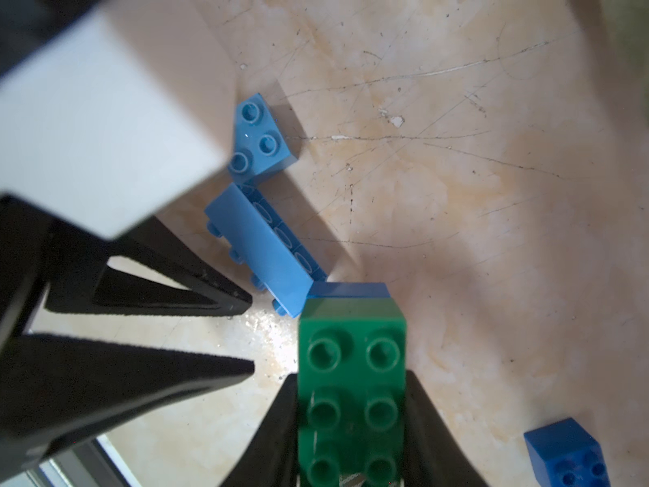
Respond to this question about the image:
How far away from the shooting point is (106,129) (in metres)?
0.04

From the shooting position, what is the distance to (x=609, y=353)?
0.15m

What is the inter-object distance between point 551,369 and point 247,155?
210mm

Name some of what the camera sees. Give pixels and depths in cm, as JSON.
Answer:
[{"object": "dark blue brick", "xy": [565, 453], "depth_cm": 14.1}, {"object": "long light-blue brick", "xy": [263, 248], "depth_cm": 13.3}, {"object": "green brick", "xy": [351, 380], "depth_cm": 8.2}, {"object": "small light-blue brick", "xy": [256, 143], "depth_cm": 13.6}]

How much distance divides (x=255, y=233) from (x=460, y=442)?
17.2 cm

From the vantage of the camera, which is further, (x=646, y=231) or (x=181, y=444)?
(x=181, y=444)

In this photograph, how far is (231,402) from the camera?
17.6cm

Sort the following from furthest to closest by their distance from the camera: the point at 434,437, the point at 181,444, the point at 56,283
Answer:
1. the point at 181,444
2. the point at 56,283
3. the point at 434,437

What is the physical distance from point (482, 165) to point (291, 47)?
12.3 centimetres

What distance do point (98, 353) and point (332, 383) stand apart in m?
0.06

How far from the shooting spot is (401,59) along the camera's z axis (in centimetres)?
14.6

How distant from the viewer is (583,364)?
15.4 cm

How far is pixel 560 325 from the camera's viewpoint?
0.15 meters

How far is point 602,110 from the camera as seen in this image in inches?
5.41

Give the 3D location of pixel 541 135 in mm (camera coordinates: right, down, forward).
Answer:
(122, -57, 142)

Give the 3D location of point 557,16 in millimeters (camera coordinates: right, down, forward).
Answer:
(126, -114, 135)

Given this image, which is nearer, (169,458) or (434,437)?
(434,437)

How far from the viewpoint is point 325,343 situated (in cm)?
8.3
